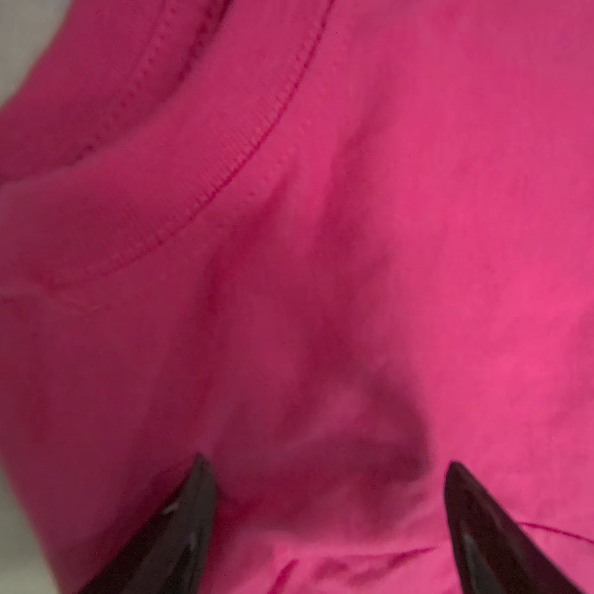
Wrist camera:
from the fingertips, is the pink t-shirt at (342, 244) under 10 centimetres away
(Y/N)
Y
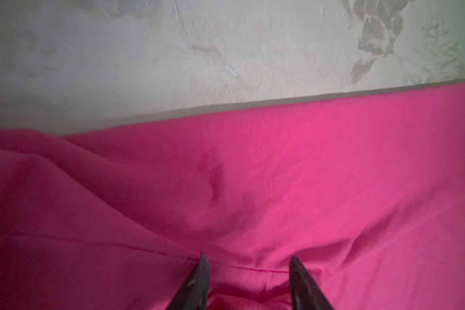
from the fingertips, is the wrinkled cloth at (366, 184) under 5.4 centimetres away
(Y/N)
N
